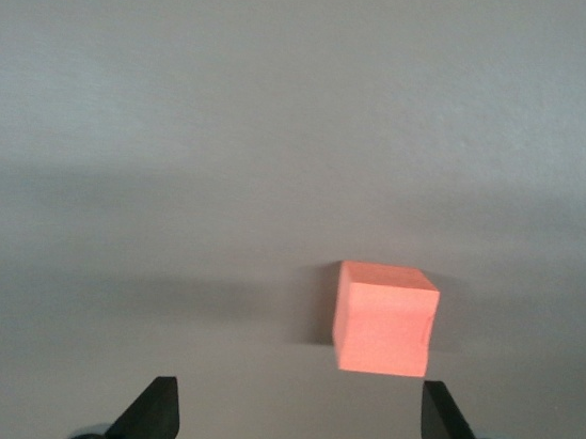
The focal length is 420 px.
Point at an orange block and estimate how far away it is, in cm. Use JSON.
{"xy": [385, 309], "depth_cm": 26.7}
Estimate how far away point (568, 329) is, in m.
0.34
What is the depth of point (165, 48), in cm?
28.3
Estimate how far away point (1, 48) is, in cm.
28.0
